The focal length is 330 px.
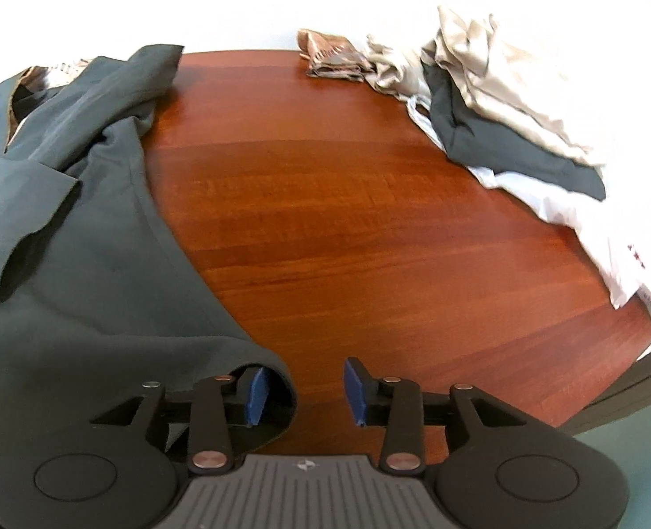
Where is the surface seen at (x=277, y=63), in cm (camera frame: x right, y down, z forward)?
(-8.1, -36.4, 51.8)

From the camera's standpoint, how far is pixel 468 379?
0.235 m

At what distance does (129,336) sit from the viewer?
19.0 cm

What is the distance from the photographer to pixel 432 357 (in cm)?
24.1

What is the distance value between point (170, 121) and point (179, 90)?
0.328 ft

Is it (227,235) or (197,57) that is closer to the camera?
(227,235)

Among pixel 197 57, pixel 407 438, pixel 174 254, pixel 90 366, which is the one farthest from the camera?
pixel 197 57

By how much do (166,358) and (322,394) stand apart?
0.102 metres

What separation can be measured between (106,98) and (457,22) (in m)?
0.490

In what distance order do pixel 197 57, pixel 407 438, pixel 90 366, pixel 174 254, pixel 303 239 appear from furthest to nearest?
1. pixel 197 57
2. pixel 303 239
3. pixel 174 254
4. pixel 90 366
5. pixel 407 438

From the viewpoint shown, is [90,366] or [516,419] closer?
[516,419]

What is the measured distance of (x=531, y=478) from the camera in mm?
46

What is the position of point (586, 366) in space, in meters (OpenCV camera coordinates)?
(0.288, 0.103, 0.267)

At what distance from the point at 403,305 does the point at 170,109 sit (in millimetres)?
381

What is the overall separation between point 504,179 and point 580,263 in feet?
0.535

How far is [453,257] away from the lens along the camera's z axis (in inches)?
12.17

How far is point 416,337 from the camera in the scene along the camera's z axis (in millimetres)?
249

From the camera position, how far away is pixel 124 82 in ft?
1.055

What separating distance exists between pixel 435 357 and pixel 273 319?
128mm

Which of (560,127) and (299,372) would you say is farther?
(560,127)

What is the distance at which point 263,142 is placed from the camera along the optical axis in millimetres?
357

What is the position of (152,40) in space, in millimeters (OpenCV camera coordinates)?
(-323, -444, 468)

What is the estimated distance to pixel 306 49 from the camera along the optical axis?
0.533 metres
